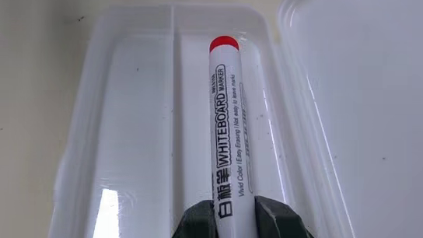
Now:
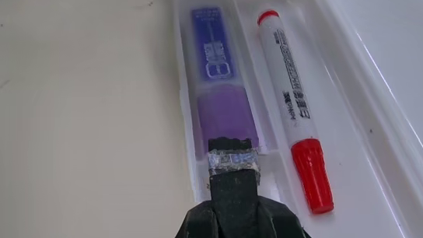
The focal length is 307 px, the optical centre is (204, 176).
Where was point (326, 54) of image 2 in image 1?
[278, 118]
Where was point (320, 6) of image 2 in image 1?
[282, 53]
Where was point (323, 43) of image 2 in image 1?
[277, 102]
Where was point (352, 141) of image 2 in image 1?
out of view
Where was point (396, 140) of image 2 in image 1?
out of view
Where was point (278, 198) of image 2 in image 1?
out of view
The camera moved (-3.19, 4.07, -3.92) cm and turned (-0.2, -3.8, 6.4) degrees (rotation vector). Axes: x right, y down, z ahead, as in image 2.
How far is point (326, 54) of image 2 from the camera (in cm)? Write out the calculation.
In image 1: (278, 118)
Lens distortion: small
Without the rotation = (278, 118) rotated by (0.2, 3.8, -6.4) degrees = (293, 107)
Parallax in y = 107 - 54 = 53 px
Pixels from centre = 107 - 176 = -69 px
Depth = (focal length * move down - pixels from centre * move ahead) / parallax = (307 * 4.07 - (-69) * (-3.92)) / 53 = (1249.49 - 270.48) / 53 = 979.01 / 53 = 18.5 cm
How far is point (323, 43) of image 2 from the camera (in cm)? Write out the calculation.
In image 1: (277, 102)
Lens distortion: small
Without the rotation = (277, 102) rotated by (0.2, 3.8, -6.4) degrees = (290, 91)
Parallax in y = 91 - 43 = 48 px
Pixels from centre = 91 - 176 = -85 px
Depth = (focal length * move down - pixels from centre * move ahead) / parallax = (307 * 4.07 - (-85) * (-3.92)) / 48 = (1249.49 - 333.2) / 48 = 916.29 / 48 = 19.1 cm
